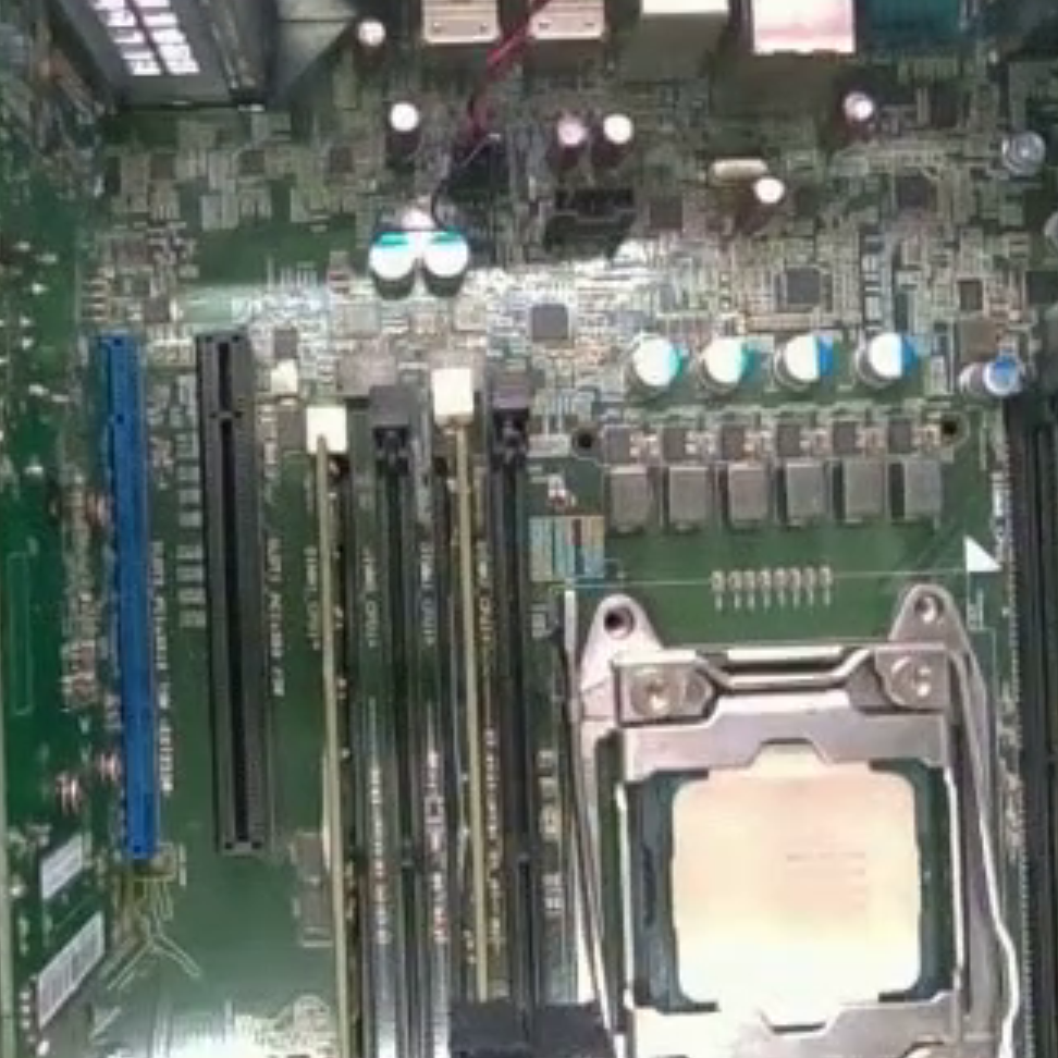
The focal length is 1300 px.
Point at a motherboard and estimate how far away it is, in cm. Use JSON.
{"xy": [311, 576], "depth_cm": 23.1}
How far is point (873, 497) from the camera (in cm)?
22.6
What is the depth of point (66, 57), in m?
0.197
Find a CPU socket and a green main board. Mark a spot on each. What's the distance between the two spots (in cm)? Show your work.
CPU socket: at (808, 945), depth ≈ 22.5 cm
Green main board: at (155, 226), depth ≈ 23.2 cm
Gap in the image plane ≈ 17.1 cm
Depth gap = 23.2 - 22.5 = 0.7 cm
Distance = √(gap in the image plane² + depth gap²) = √(17.1² + 0.7²) = 17.1 cm
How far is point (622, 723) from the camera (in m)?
0.227
